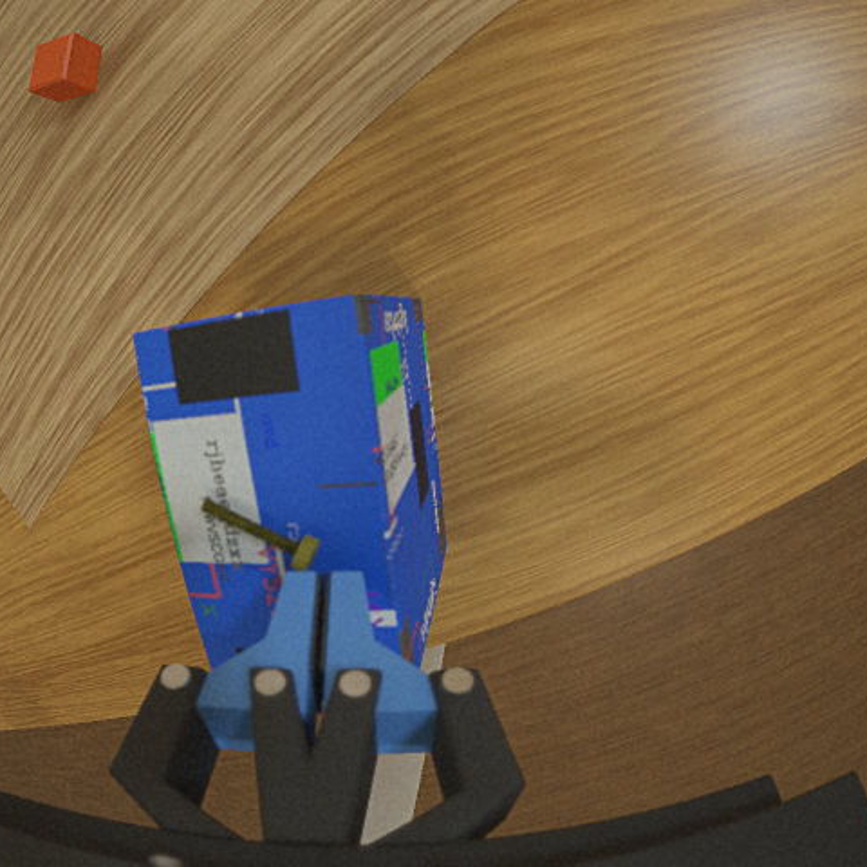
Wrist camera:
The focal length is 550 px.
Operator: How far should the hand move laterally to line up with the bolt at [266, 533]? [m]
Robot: 0.011 metres to the left
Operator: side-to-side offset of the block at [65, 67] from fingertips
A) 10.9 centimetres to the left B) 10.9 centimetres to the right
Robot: A
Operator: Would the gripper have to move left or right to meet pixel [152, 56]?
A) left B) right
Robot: A
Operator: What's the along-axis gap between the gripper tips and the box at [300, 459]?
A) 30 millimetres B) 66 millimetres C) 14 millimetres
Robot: C
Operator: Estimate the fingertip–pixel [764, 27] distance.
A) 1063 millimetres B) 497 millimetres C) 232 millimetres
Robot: C
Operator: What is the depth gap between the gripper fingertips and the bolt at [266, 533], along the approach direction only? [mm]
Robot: 6 millimetres
